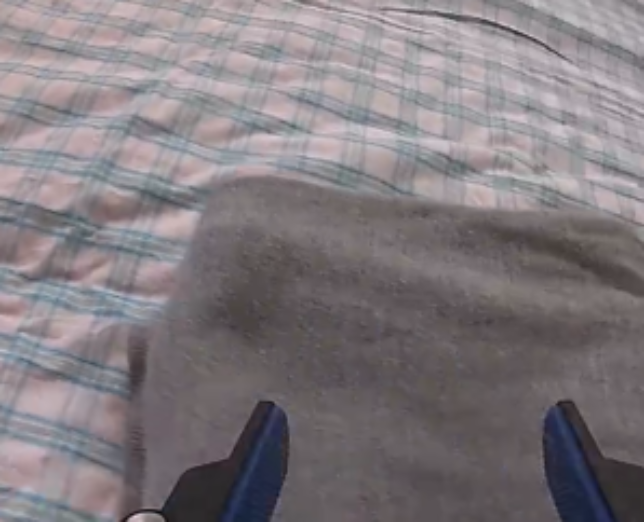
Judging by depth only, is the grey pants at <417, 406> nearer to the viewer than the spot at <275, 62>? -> Yes.
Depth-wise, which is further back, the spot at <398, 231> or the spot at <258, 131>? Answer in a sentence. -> Out of the spot at <398, 231> and the spot at <258, 131>, the one further from the camera is the spot at <258, 131>.
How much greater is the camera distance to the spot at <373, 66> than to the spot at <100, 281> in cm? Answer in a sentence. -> The distance from the camera to the spot at <373, 66> minus the distance to the spot at <100, 281> comes out to 13.5 cm.
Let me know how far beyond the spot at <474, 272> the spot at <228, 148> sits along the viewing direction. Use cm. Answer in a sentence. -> With the spot at <474, 272> set to zero depth, the spot at <228, 148> sits at 7.6 cm.
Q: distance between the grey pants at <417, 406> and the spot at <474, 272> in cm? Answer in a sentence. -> From the grey pants at <417, 406> to the spot at <474, 272> it is 6.7 cm.
